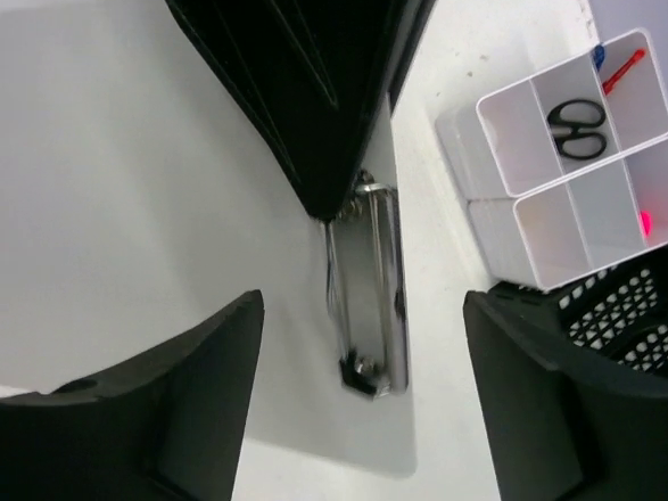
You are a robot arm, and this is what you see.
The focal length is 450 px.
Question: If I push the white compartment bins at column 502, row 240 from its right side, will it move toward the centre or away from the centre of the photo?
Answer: Toward the centre

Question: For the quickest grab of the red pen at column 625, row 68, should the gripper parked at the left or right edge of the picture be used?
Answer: Right

